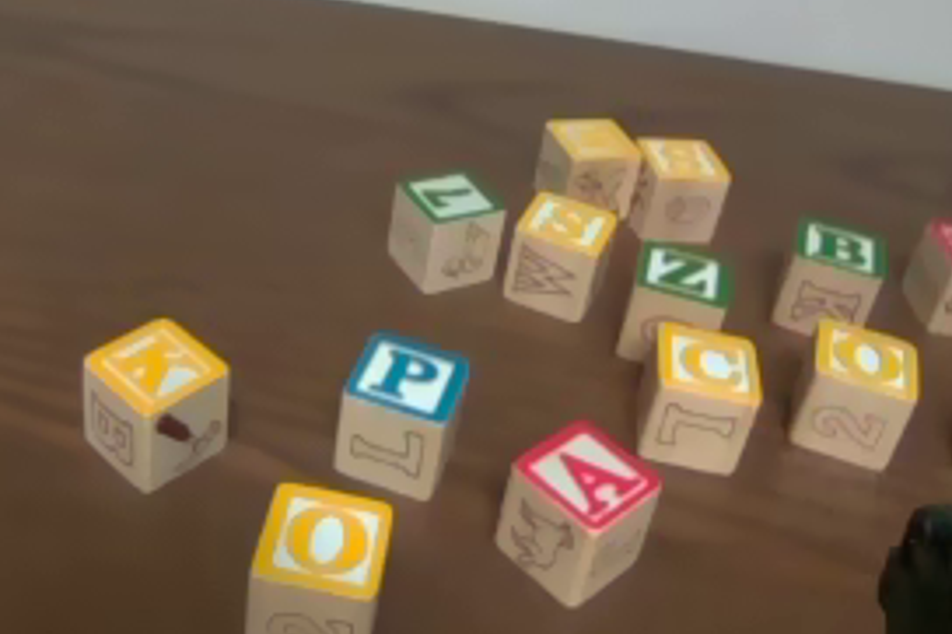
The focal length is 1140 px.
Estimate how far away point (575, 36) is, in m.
0.61
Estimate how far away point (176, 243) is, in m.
0.42
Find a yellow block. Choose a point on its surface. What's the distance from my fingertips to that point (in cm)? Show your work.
Where the fingertips would meet: at (326, 572), depth ≈ 9.5 cm
Yellow block: at (323, 537), depth ≈ 27.1 cm
Ahead = object depth − fingertip depth = 27.1 − 9.5 = 17.6 cm
Right of the fingertips ≈ -0.2 cm
Down from the fingertips ≈ 5.4 cm
Distance = √(ahead² + right² + down²) = √(17.6² + (-0.2)² + 5.4²) = 18.4 cm
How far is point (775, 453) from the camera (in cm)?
35.2
